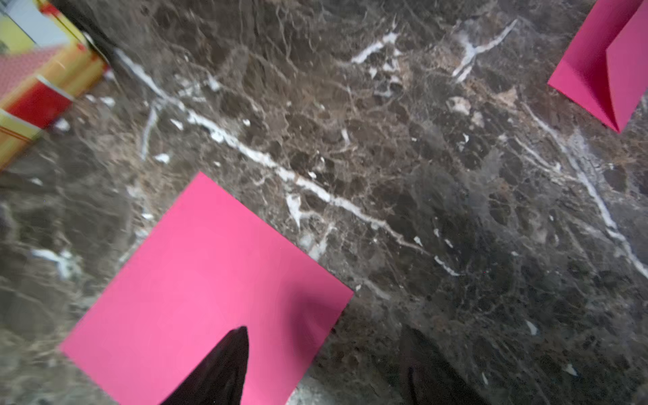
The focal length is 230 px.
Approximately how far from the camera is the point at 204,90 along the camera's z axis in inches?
6.07

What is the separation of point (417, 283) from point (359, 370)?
0.188 feet

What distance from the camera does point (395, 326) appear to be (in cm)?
13.3

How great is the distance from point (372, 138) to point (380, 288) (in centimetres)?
8.9

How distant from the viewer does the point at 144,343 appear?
128 millimetres

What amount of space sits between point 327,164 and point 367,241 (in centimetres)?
5.2

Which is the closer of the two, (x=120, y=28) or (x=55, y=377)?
(x=55, y=377)

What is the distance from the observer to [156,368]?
0.412ft

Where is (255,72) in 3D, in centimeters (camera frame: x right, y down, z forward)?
(-4.5, -8.8, 15.7)

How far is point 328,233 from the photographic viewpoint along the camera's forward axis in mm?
141

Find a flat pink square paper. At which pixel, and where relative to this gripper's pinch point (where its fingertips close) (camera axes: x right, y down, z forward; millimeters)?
(210, 291), offset (-65, -5, 38)

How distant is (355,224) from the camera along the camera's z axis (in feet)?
0.467

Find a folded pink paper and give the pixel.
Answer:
(606, 67)

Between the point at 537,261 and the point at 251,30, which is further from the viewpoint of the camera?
the point at 251,30

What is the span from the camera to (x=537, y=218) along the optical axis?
147 mm

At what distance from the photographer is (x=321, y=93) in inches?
6.15

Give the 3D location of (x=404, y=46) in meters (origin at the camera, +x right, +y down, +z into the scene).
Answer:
(0.060, -0.109, 0.164)

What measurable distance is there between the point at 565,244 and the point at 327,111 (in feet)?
0.568
